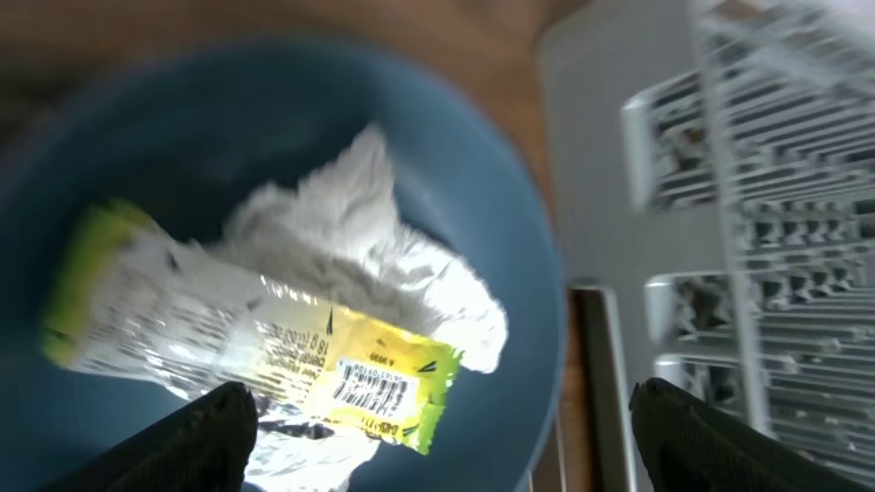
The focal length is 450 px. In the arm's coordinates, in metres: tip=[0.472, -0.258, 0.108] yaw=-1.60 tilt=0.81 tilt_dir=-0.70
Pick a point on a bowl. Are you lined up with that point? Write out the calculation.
Bowl: at (226, 118)
Going straight down, the gripper lands at: (328, 368)
Error right in the image ≈ -0.036 m
Error up in the image ≈ 0.087 m
Image right, in the arm's axes = (cos(yaw), sin(yaw)) = (cos(-1.60), sin(-1.60)) = (-0.029, -1.000)
Image up, in the arm's axes = (-sin(yaw), cos(yaw)) = (1.000, -0.029)
Move = error right · image right + error up · image up = -0.036 · (-0.029, -1.000) + 0.087 · (1.000, -0.029) = (0.088, 0.033) m
Target = tip + move = (0.472, -0.258) + (0.088, 0.033) = (0.560, -0.225) m
Length of the move = √(0.088² + 0.033²) = 0.094 m
Lined up (within 0.02 m)? 0.094 ≥ 0.02, so no
